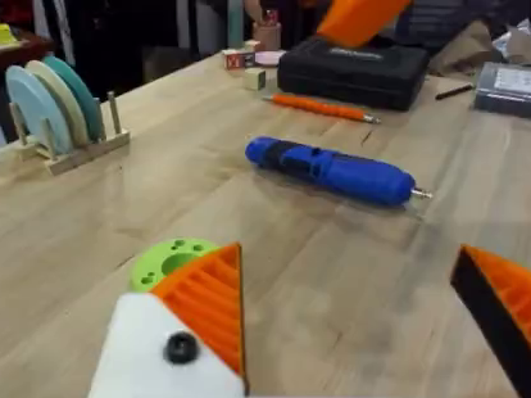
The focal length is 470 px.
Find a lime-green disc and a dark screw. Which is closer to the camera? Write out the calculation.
Lime-green disc: pixel (177, 250), depth ≈ 43.3 cm
Dark screw: pixel (184, 346), depth ≈ 13.2 cm
Comparison: 13.2 < 43.3
Closer: dark screw
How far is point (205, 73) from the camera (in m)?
0.917
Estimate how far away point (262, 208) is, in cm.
52.7
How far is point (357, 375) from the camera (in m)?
0.347
